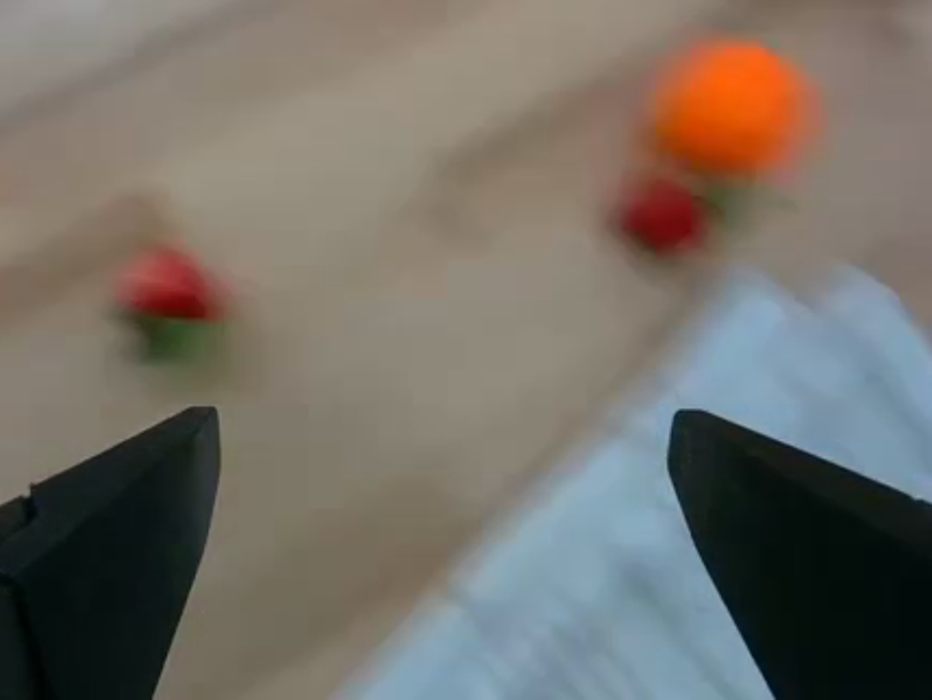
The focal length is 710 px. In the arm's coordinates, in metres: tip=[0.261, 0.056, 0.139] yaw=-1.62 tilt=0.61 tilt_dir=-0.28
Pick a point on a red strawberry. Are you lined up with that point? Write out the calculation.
Red strawberry: at (168, 290)
Spot straight below the gripper: (351, 466)
Error right in the picture ~ -0.063 m
Error up in the picture ~ 0.055 m
Picture right, in the arm's axes = (cos(yaw), sin(yaw)) = (cos(-1.62), sin(-1.62)) = (-0.049, -0.999)
Picture up, in the arm's axes = (-sin(yaw), cos(yaw)) = (0.999, -0.049)
Move = error right * picture right + error up * picture up = -0.063 * (-0.049, -0.999) + 0.055 * (0.999, -0.049) = (0.058, 0.060) m
Goal = tip + move = (0.261, 0.056) + (0.058, 0.060) = (0.319, 0.116) m
Distance to move = sqrt(0.058**2 + 0.060**2) = 0.083 m
Lined up (within 0.02 m)? 0.083 >= 0.02, so no
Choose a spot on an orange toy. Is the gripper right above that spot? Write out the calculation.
Orange toy: at (733, 98)
Spot straight below the gripper: (351, 466)
Error right in the picture ~ 0.132 m
Error up in the picture ~ 0.129 m
Picture right, in the arm's axes = (cos(yaw), sin(yaw)) = (cos(-1.62), sin(-1.62)) = (-0.049, -0.999)
Picture up, in the arm's axes = (-sin(yaw), cos(yaw)) = (0.999, -0.049)
Move = error right * picture right + error up * picture up = 0.132 * (-0.049, -0.999) + 0.129 * (0.999, -0.049) = (0.122, -0.138) m
Goal = tip + move = (0.261, 0.056) + (0.122, -0.138) = (0.383, -0.082) m
Distance to move = sqrt(0.122**2 + (-0.138)**2) = 0.184 m
Lined up (within 0.02 m)? 0.184 >= 0.02, so no
